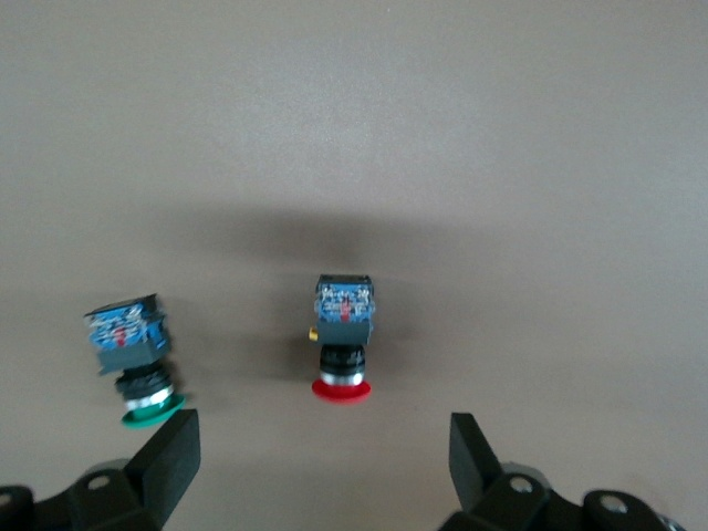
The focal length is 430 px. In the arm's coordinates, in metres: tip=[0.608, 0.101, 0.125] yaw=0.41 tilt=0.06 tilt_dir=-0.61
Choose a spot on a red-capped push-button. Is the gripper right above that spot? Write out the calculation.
Red-capped push-button: pixel (343, 332)
Spot straight below the gripper: (332, 338)
Offset right in the picture ~ 0.007 m
Offset up in the picture ~ 0.004 m
Picture right, in the arm's axes = (cos(yaw), sin(yaw)) = (cos(0.41), sin(0.41)) = (0.917, 0.399)
Picture up, in the arm's axes = (-sin(yaw), cos(yaw)) = (-0.399, 0.917)
Move = offset right * picture right + offset up * picture up = 0.007 * (0.917, 0.399) + 0.004 * (-0.399, 0.917) = (0.005, 0.006) m
New position = tip + move = (0.608, 0.101) + (0.005, 0.006) = (0.613, 0.107) m
Length of the move = sqrt(0.005**2 + 0.006**2) = 0.008 m
Lined up (within 0.02 m)? 0.008 < 0.02, so yes
